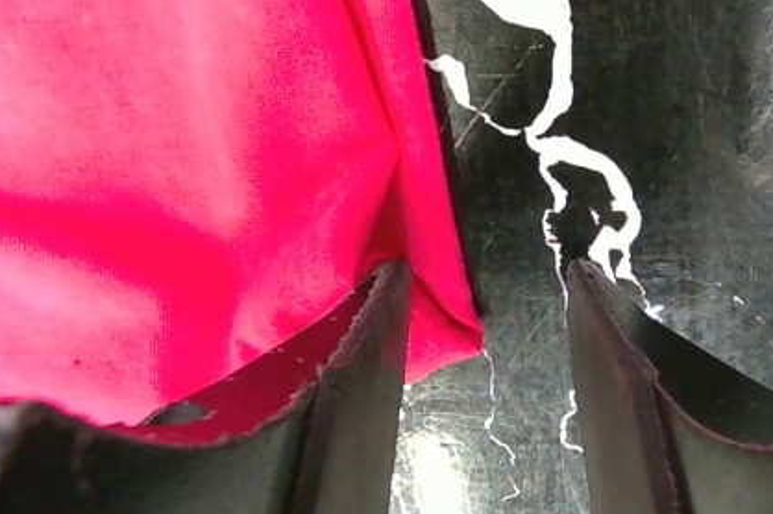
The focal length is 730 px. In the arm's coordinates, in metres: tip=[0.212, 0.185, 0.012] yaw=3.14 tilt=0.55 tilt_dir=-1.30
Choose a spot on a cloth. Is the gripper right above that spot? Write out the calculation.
Cloth: at (165, 139)
Spot straight below the gripper: (487, 267)
Error right in the image ~ -0.062 m
Error up in the image ~ 0.030 m
Image right, in the arm's axes = (cos(yaw), sin(yaw)) = (cos(3.14), sin(3.14)) = (-1.000, 0.002)
Image up, in the arm's axes = (-sin(yaw), cos(yaw)) = (-0.002, -1.000)
Move = error right * image right + error up * image up = -0.062 * (-1.000, 0.002) + 0.030 * (-0.002, -1.000) = (0.062, -0.030) m
Target = tip + move = (0.212, 0.185) + (0.062, -0.030) = (0.274, 0.155) m
Distance to move = sqrt(0.062**2 + (-0.030)**2) = 0.069 m
Lined up (within 0.02 m)? 0.069 >= 0.02, so no
